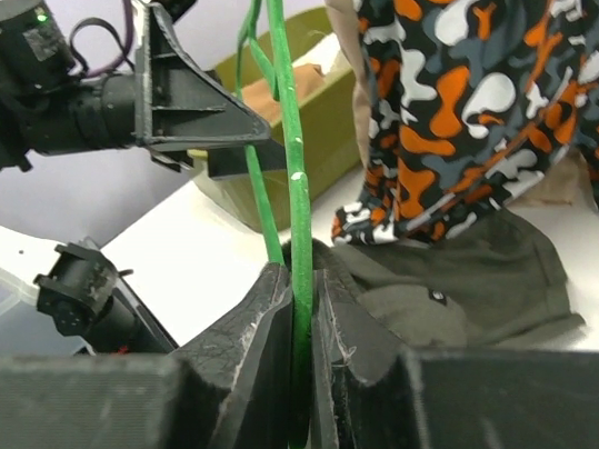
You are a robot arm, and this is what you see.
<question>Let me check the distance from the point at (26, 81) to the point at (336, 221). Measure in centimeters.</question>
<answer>roughly 39.1 cm</answer>
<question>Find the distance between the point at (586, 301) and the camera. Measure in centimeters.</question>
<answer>roughly 46.0 cm</answer>
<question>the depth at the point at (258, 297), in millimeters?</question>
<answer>roughly 110 mm</answer>
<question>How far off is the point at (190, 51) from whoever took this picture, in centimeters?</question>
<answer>roughly 84.9 cm</answer>
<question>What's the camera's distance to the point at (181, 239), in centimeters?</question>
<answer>roughly 77.9 cm</answer>
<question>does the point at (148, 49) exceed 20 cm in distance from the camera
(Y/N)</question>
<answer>Y</answer>
